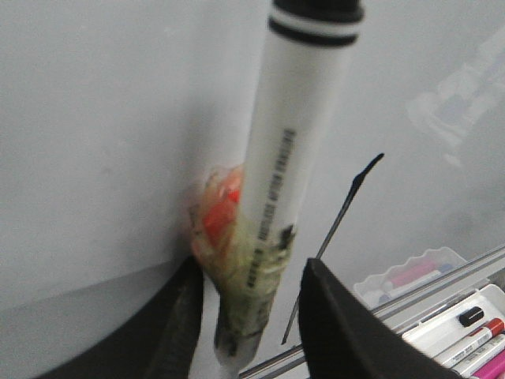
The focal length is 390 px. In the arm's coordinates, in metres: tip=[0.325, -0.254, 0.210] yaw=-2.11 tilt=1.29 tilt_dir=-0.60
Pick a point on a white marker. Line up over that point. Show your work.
White marker: pixel (292, 141)
Spot straight below the gripper: (251, 284)
Error right in the picture ≈ -0.006 m, ignoring height (the point only appears right of the landing spot because of the viewpoint)
Error up in the picture ≈ -0.007 m, ignoring height (the point only appears above the landing spot because of the viewpoint)
Picture right, in the arm's axes = (cos(yaw), sin(yaw)) = (cos(-2.11), sin(-2.11)) = (-0.513, -0.858)
Picture up, in the arm's axes = (-sin(yaw), cos(yaw)) = (0.858, -0.513)
Move = error right × picture right + error up × picture up = -0.006 × (-0.513, -0.858) + (-0.007) × (0.858, -0.513) = (-0.003, 0.009) m
Goal = tip + move = (0.325, -0.254) + (-0.003, 0.009) = (0.322, -0.245) m
Length of the move = √((-0.003)² + 0.009²) = 0.009 m
Lined up before the move (within 0.02 m)? 0.009 < 0.02, so yes
